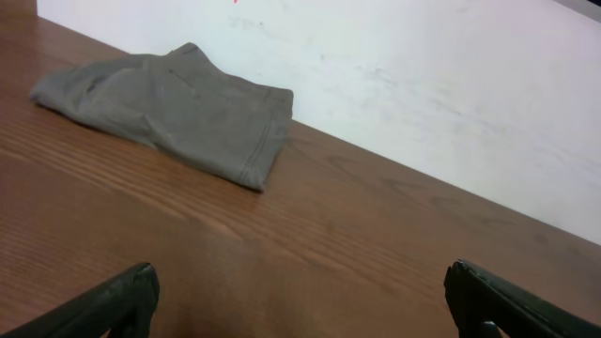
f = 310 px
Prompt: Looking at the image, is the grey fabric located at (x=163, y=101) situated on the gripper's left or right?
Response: Left

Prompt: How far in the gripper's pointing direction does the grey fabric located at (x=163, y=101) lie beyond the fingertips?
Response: 0.341 m

